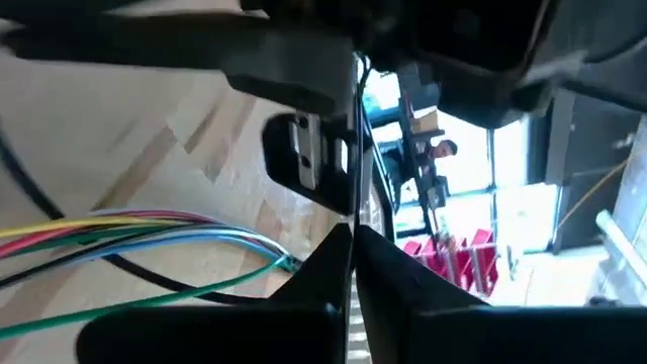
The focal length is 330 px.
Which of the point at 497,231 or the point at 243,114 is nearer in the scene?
the point at 243,114

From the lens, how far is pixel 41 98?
4.35 inches

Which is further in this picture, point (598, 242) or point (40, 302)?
point (598, 242)

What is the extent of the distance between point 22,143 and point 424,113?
2265 millimetres

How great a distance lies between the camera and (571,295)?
122.32 inches

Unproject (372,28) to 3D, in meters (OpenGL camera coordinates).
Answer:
(0.015, 0.049, -0.103)

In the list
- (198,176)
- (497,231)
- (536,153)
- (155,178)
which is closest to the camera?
(155,178)

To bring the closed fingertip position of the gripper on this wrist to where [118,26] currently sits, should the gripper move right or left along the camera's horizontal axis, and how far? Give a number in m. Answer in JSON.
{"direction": "left", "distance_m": 0.055}

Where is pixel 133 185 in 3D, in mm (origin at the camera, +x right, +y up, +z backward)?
(-80, -1, -138)

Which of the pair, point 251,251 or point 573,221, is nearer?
point 251,251

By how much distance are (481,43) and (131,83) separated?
0.144 meters

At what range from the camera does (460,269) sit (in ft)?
10.509

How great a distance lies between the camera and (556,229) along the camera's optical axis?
331.3 cm

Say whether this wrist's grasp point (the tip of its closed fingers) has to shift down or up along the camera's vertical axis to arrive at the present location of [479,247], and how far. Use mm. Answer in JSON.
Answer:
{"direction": "down", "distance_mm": 623}

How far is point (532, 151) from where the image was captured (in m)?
3.096

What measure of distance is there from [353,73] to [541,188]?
12.409ft

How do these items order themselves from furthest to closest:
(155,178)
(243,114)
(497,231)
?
(497,231)
(243,114)
(155,178)

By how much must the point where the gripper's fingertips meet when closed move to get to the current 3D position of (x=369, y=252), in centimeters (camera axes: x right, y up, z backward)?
(0.1, 0.1, 2.7)

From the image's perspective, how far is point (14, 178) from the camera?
99 mm

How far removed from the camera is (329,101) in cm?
11.0

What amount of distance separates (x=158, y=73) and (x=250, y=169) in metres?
0.087

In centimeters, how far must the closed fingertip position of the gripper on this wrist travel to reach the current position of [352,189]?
4.6

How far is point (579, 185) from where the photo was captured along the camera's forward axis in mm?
3066

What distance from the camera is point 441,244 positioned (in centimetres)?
294.7

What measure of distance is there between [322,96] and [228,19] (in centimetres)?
3.8

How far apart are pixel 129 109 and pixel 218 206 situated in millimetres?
69

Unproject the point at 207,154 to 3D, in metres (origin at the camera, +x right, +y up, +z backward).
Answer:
(-0.067, 0.017, -0.189)
